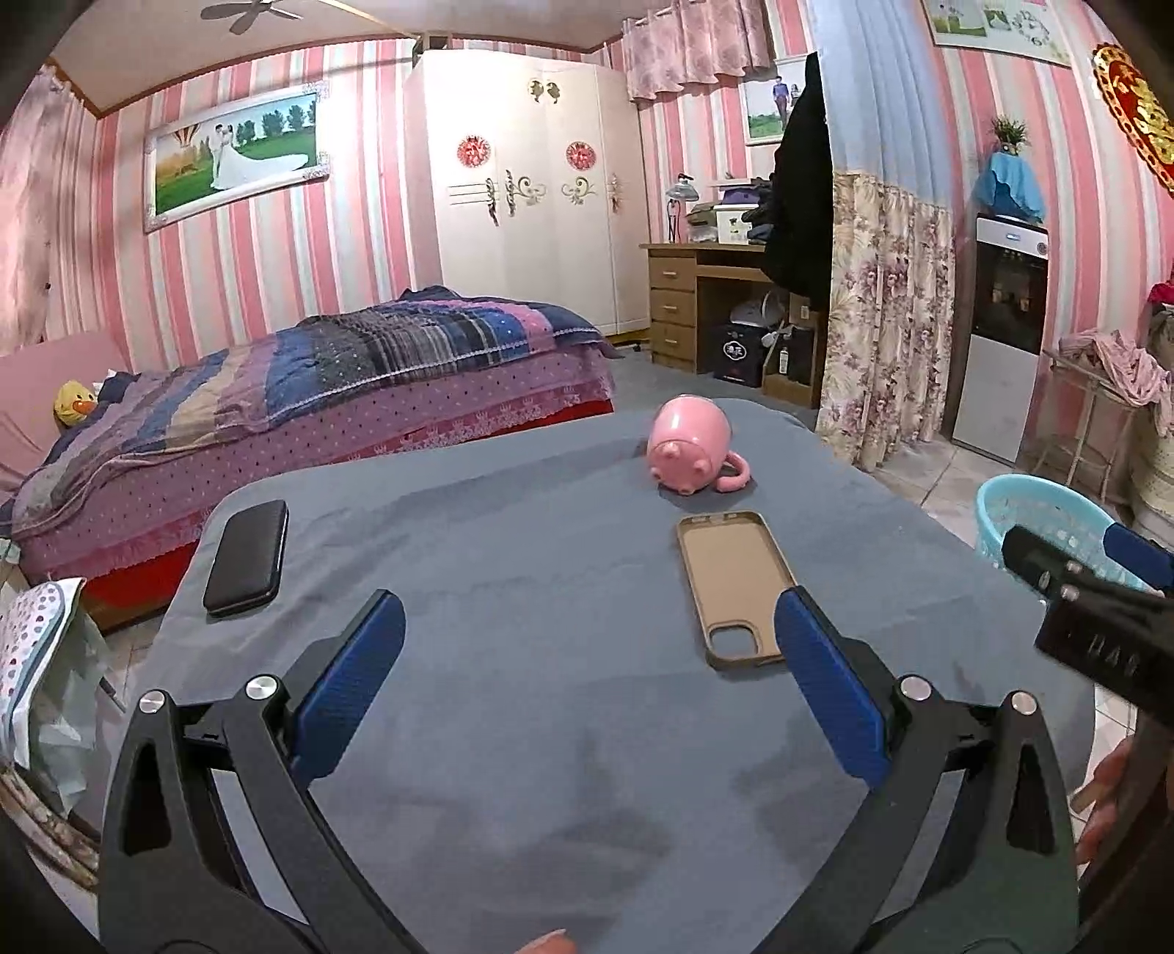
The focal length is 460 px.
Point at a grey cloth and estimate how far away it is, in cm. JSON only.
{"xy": [552, 759], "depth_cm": 19.9}
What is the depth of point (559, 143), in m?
2.406
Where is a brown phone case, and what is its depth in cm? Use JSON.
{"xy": [735, 564], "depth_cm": 31.9}
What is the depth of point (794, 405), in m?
1.986
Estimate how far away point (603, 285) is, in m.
2.974
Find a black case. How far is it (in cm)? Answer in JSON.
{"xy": [246, 568], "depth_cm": 31.7}
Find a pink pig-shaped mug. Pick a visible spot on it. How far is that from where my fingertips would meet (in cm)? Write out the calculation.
Where the fingertips would meet: at (586, 585), depth ≈ 13.1 cm
Pink pig-shaped mug: at (690, 452), depth ≈ 39.2 cm
Ahead = object depth − fingertip depth = 39.2 − 13.1 = 26.1 cm
Right of the fingertips ≈ 9.1 cm
Down from the fingertips ≈ -4.7 cm
Total distance = √(ahead² + right² + down²) = √(26.1² + 9.1² + (-4.7)²) = 28.0 cm
